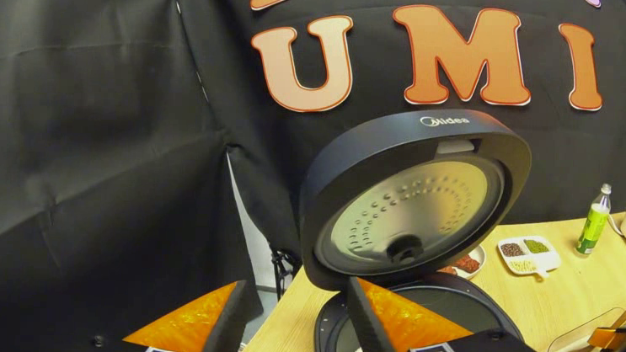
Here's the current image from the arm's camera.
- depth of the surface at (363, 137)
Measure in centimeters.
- It's 17.1 cm away.
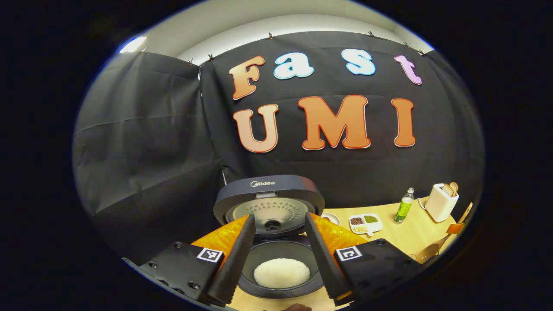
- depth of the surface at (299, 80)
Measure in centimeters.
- It's 63.4 cm away.
